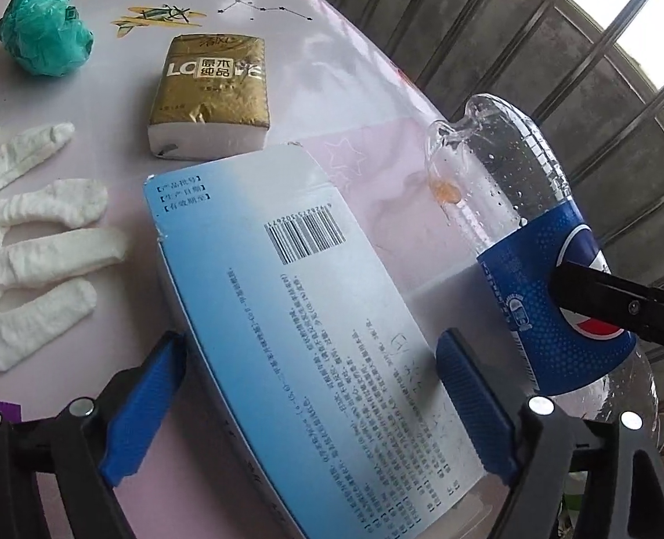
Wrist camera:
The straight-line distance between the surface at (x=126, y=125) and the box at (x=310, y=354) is 14 cm.
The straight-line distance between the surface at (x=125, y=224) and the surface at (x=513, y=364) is 20 cm.
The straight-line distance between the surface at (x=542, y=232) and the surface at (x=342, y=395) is 11 cm.
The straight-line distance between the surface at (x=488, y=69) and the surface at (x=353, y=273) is 83 cm.
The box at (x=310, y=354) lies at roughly 11 cm from the camera.
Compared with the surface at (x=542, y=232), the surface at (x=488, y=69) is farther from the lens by 56 cm.
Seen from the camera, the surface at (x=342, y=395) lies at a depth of 11 cm.
